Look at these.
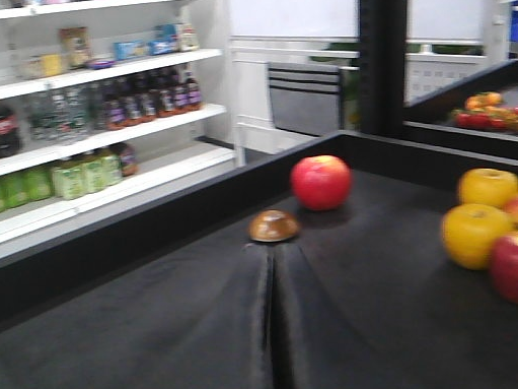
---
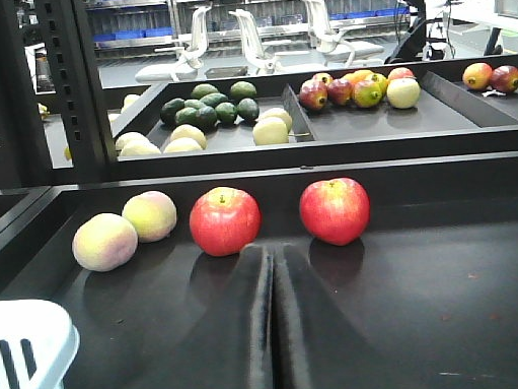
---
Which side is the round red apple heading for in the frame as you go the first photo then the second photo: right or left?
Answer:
Left
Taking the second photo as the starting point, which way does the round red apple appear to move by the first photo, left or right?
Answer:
Right
